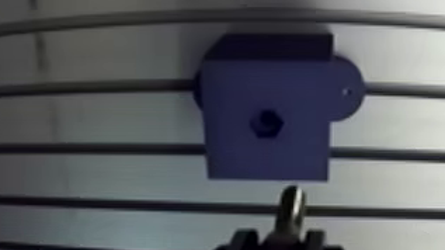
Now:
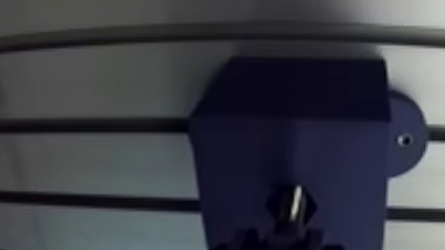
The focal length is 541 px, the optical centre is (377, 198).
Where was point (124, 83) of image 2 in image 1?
[146, 53]
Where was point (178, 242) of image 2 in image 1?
[180, 180]
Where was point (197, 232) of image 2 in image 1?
[202, 172]
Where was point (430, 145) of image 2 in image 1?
[366, 97]
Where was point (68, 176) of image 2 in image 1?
[96, 127]
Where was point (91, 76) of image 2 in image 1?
[122, 48]
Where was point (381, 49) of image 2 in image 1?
[330, 27]
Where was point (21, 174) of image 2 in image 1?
[57, 128]
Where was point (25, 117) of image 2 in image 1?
[66, 80]
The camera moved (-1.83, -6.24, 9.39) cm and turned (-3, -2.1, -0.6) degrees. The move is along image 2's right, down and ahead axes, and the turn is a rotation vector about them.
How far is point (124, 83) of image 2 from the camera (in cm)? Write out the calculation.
In image 1: (146, 53)
Lens distortion: too large to triangulate
Depth by eye ≈ 25.0 cm
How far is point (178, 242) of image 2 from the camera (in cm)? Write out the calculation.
In image 1: (180, 180)
Lens distortion: too large to triangulate
Depth by eye ≈ 30.5 cm
